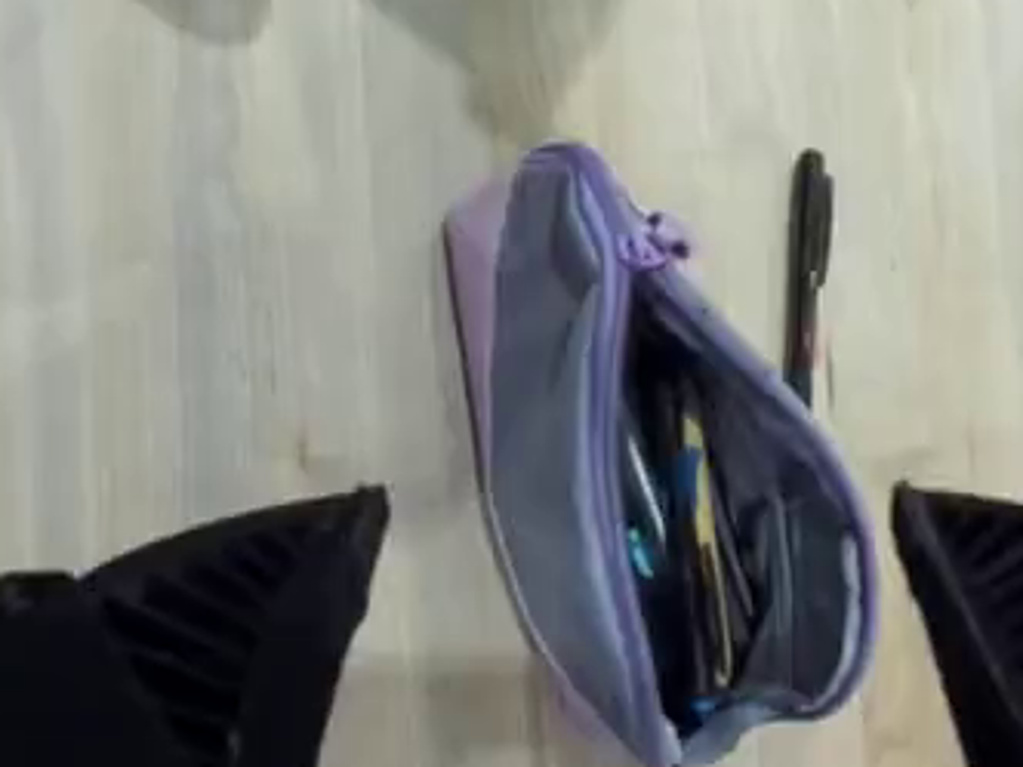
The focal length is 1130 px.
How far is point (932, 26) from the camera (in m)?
0.499
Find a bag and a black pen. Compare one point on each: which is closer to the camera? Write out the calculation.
Bag: at (654, 448), depth ~ 40.3 cm
Black pen: at (811, 211), depth ~ 46.2 cm
Compare the depths: 40.3 < 46.2
Answer: bag
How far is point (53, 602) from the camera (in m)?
0.137
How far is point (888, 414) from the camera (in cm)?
47.2
